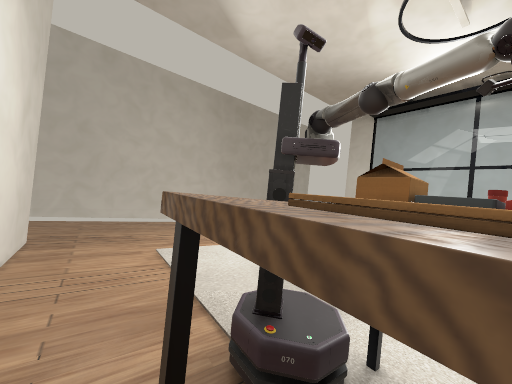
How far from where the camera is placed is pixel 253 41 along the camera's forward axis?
3.46 metres

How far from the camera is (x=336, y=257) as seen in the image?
0.449 ft

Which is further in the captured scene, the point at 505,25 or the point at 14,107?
the point at 14,107

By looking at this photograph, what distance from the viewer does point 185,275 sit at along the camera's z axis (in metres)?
0.47

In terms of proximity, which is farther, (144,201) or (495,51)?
(144,201)

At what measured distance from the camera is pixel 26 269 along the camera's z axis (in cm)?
177.2

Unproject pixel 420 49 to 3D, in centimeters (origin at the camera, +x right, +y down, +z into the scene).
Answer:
(244.3, -211.7, 326.3)

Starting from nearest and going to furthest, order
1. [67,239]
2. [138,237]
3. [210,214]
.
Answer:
[210,214] → [67,239] → [138,237]

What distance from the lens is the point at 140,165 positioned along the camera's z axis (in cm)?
479.1

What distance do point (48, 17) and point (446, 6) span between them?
4424mm

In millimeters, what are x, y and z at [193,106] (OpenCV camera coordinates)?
(-1539, -2105, 5409)

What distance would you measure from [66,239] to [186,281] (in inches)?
123.92

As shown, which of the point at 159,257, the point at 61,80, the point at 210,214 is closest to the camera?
the point at 210,214

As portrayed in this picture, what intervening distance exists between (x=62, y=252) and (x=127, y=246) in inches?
23.52

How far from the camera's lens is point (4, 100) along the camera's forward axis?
4.955ft

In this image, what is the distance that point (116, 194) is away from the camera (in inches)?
179.45

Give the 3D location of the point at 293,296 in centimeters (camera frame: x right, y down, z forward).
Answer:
(20.6, 57.4, 120.6)

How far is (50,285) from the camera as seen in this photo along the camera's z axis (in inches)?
61.37

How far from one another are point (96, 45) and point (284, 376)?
5.84 m

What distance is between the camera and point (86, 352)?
3.274ft

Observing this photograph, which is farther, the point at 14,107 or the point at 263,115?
the point at 263,115

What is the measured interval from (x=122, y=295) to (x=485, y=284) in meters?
1.89

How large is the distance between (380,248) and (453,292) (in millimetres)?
32
